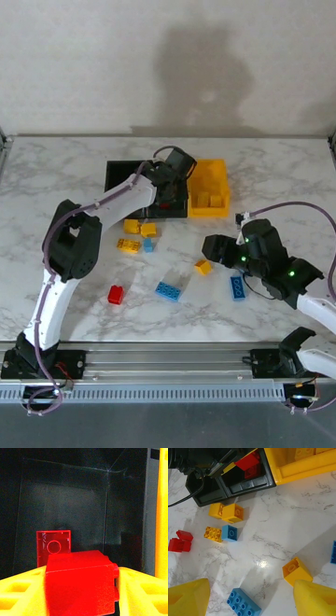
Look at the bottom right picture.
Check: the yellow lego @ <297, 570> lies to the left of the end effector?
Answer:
no
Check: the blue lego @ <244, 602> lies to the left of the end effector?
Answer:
yes
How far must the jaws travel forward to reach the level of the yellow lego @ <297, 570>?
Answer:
8.7 cm
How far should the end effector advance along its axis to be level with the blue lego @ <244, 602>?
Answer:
10.1 cm
